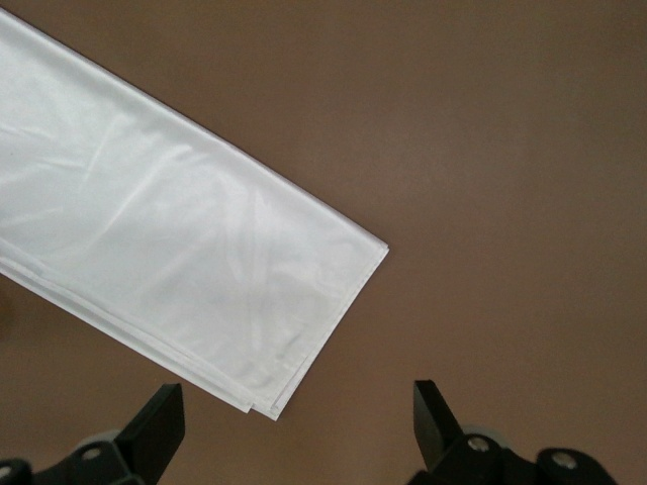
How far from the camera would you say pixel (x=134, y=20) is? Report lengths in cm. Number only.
57
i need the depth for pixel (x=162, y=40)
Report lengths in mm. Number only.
570
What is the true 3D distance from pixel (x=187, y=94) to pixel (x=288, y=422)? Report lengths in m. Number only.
0.54
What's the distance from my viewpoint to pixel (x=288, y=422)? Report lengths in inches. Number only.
25
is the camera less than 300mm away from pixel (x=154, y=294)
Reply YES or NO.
NO
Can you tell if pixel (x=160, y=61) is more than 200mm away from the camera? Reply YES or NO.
YES
